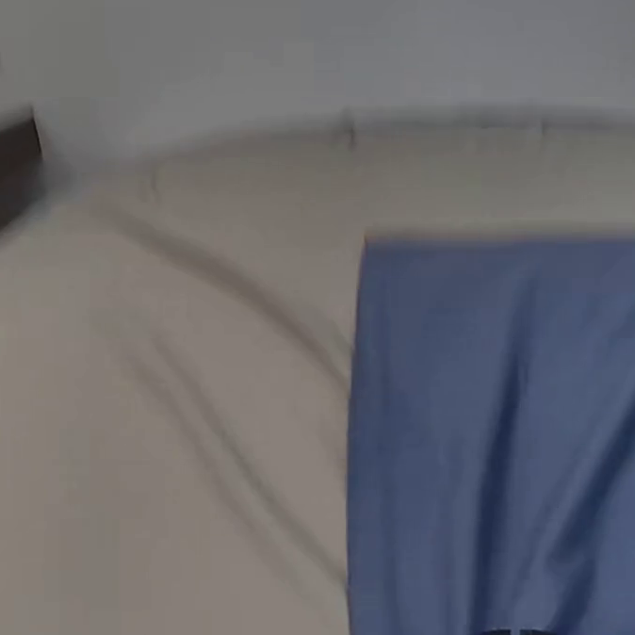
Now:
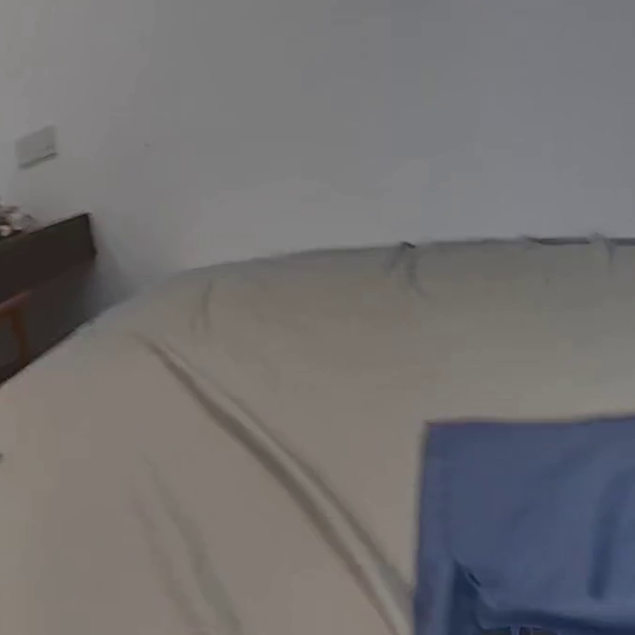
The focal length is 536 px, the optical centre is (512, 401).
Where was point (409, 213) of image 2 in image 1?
[348, 90]
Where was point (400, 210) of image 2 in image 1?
[340, 88]
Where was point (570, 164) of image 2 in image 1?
[507, 43]
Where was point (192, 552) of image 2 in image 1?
[157, 351]
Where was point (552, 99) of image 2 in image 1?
out of view
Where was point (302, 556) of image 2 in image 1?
[258, 339]
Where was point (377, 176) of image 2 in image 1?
[317, 56]
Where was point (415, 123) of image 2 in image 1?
[356, 5]
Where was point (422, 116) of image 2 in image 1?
out of view
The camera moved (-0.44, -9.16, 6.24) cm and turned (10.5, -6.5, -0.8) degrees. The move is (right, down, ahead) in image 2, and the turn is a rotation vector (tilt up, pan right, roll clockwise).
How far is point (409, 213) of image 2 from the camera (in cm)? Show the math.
Same point in image 1: (348, 90)
Lens distortion: too large to triangulate
Depth by eye ≈ 130.3 cm
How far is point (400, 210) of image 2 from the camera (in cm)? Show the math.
Same point in image 1: (340, 88)
Lens distortion: too large to triangulate
Depth by eye ≈ 129.7 cm
